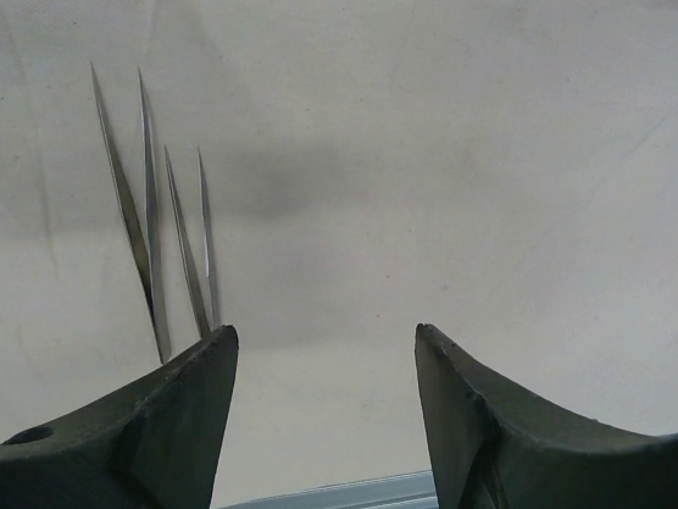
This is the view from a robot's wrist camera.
Which is nearer in depth, point column 612, row 270 or point column 192, row 129? Reply in plain English. Point column 192, row 129 sits closer.
Which is nearer in depth, point column 410, row 458 or point column 145, row 167? Reply in plain English. Point column 145, row 167 sits closer.
Which is nearer in depth, point column 256, row 147 or point column 523, row 409? Reply in plain English. Point column 523, row 409 sits closer.
how far away is point column 379, row 264 from the camera in this shot
Roughly is fine. Reply in plain English. 225 millimeters, roughly.
What distance separates point column 612, row 270 from point column 523, row 409? Roughly is fine. Reply in plain English. Around 214 millimeters.
